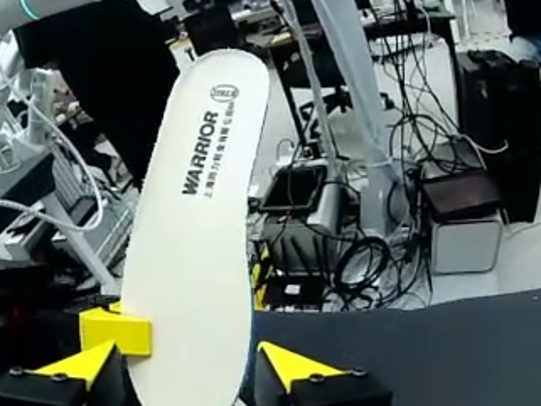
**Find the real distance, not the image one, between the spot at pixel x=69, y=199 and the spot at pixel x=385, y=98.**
2081 millimeters

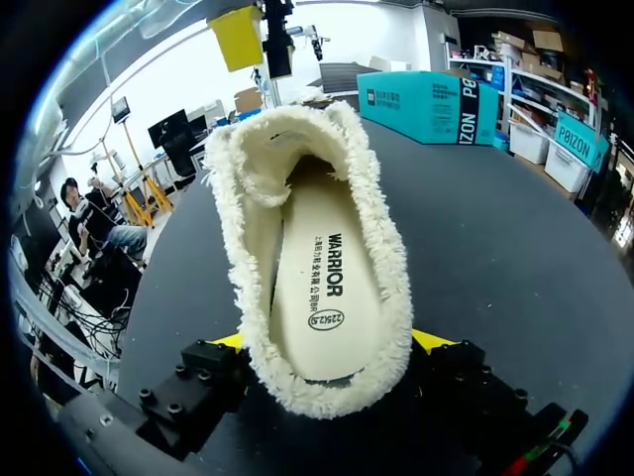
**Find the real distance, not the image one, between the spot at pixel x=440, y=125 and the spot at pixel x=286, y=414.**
445 millimeters

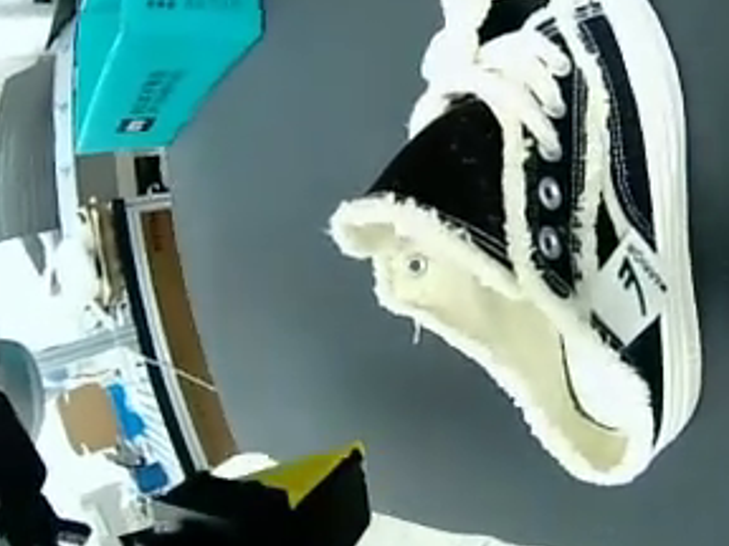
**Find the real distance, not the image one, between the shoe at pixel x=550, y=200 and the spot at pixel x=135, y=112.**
553 millimeters

